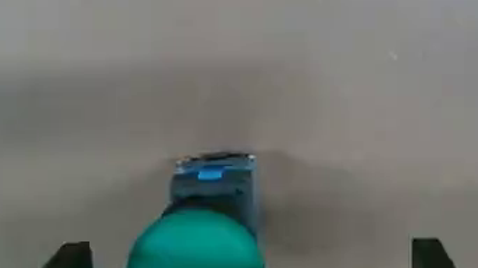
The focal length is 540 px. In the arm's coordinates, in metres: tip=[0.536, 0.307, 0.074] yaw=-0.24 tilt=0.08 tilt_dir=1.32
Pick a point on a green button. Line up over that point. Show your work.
Green button: pixel (196, 267)
Spot straight below the gripper: (257, 243)
Error right in the image ≈ -0.017 m
Error up in the image ≈ -0.005 m
Image right, in the arm's axes = (cos(yaw), sin(yaw)) = (cos(-0.24), sin(-0.24)) = (0.971, -0.238)
Image up, in the arm's axes = (-sin(yaw), cos(yaw)) = (0.238, 0.971)
Move = error right × image right + error up × image up = -0.017 × (0.971, -0.238) + (-0.005) × (0.238, 0.971) = (-0.018, -0.001) m
Target = tip + move = (0.536, 0.307) + (-0.018, -0.001) = (0.518, 0.306) m
Length of the move = √((-0.018)² + (-0.001)²) = 0.018 m
Already lined up (within 0.02 m)? 0.018 < 0.02, so yes
